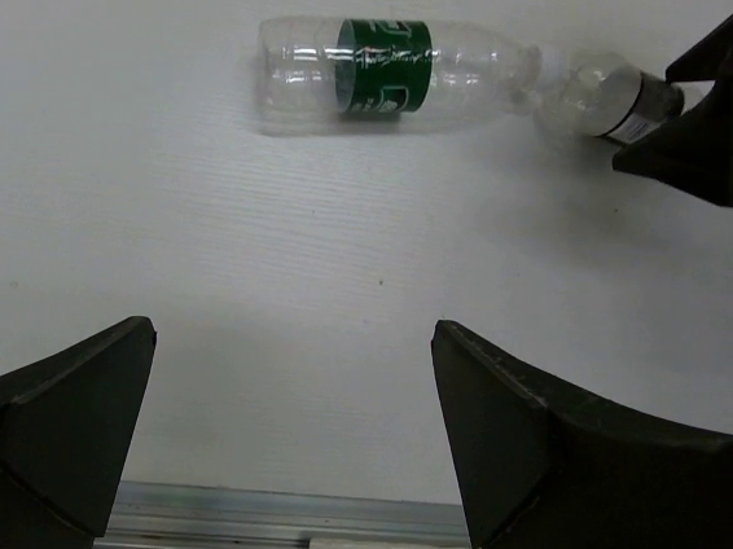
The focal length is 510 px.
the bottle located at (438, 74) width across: 82 millimetres
